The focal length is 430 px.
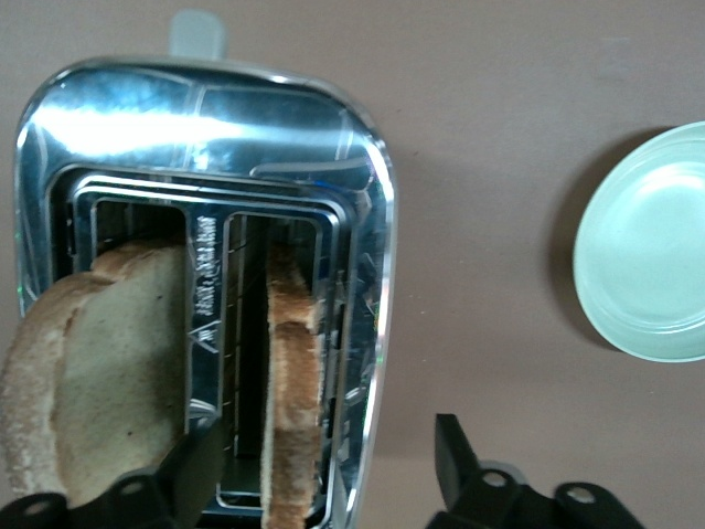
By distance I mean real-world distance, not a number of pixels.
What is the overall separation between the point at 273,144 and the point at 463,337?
27.5 centimetres

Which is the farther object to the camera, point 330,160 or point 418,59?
point 418,59

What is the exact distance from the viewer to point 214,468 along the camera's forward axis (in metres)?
0.15

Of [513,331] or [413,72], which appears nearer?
[413,72]

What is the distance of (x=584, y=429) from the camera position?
403mm

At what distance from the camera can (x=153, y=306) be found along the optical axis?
0.592 feet

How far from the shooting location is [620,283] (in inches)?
14.21

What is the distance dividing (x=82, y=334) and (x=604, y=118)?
1.249ft

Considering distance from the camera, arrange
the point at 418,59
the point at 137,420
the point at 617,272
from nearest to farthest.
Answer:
the point at 137,420
the point at 418,59
the point at 617,272

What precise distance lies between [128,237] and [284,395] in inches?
4.02

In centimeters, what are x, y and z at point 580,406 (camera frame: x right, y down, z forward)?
(21.6, 13.4, 39.7)

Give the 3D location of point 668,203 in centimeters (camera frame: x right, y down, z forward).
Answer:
(26.0, -5.0, 34.7)

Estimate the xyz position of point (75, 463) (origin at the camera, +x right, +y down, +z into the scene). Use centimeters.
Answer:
(-9.7, 7.0, 14.9)

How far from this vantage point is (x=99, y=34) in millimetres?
318

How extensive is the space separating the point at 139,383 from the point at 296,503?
3.26 inches

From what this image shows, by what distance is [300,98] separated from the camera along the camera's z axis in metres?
0.16

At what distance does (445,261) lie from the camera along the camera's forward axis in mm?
363

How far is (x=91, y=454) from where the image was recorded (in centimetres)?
15.6

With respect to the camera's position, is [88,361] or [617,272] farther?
[617,272]

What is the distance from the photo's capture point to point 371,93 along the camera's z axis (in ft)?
1.09

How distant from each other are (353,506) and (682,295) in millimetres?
339

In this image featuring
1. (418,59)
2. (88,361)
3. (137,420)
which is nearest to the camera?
(88,361)

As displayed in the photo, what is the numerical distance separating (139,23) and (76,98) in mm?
206
